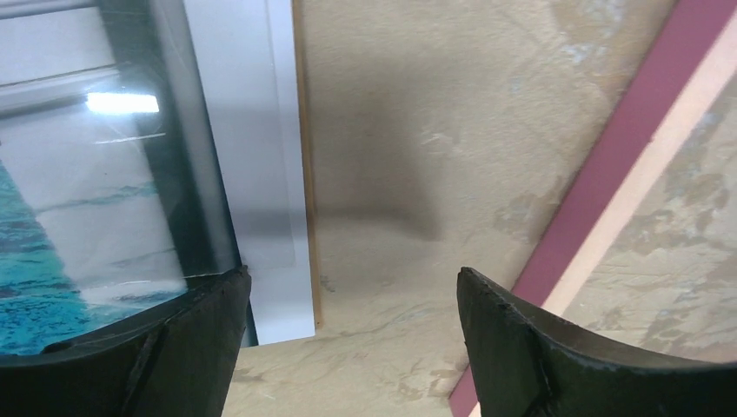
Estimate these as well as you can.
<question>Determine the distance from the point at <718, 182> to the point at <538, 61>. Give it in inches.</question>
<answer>~4.9 inches</answer>
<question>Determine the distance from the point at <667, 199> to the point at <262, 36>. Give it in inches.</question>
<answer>~7.4 inches</answer>
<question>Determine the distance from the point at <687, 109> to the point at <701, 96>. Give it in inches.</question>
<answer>~0.2 inches</answer>
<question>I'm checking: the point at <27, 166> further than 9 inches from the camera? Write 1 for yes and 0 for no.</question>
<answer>0</answer>
